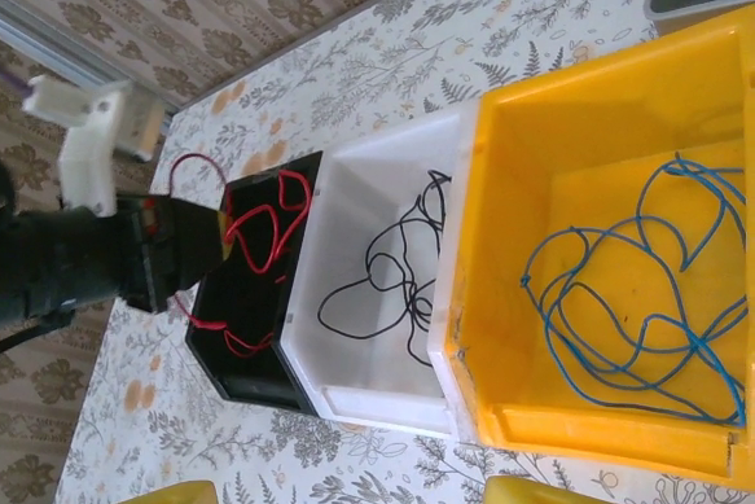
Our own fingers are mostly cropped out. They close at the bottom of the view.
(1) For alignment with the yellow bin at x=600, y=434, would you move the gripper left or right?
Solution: right
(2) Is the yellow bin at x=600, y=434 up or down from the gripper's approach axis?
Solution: down
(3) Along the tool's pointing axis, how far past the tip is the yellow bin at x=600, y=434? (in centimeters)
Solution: 10.3
